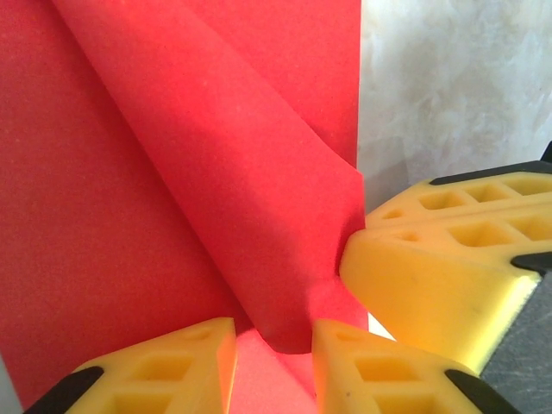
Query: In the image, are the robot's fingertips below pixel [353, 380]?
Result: No.
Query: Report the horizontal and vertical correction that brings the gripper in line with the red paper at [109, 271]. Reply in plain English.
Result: Move 3.5 cm to the left and 2.9 cm up.
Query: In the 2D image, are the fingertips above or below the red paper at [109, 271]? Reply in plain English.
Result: The fingertips appear below the red paper at [109, 271] in the 2D image.
